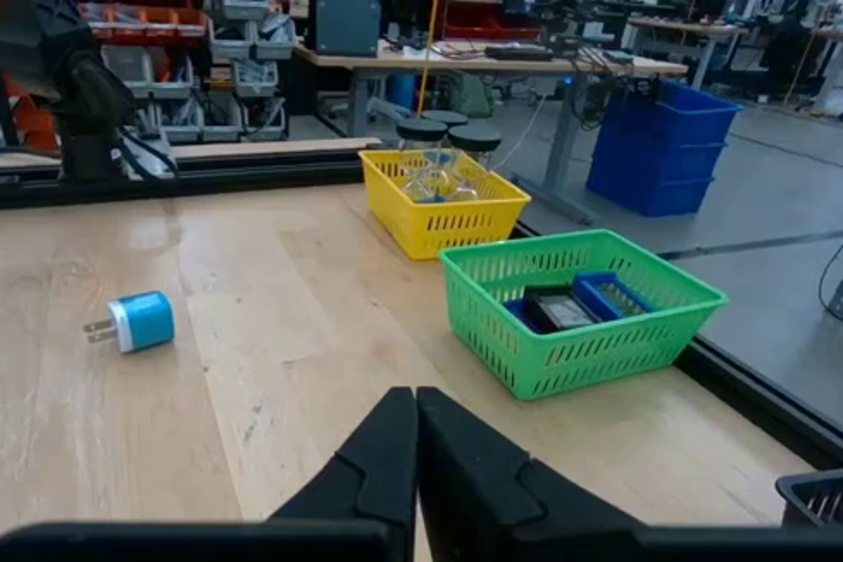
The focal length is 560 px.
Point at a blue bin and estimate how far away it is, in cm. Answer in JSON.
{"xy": [686, 119], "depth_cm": 253.2}
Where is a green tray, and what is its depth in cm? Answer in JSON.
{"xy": [545, 364], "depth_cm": 31.5}
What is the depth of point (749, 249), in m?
2.575
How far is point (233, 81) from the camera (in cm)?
198.0
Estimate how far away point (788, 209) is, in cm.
303.2
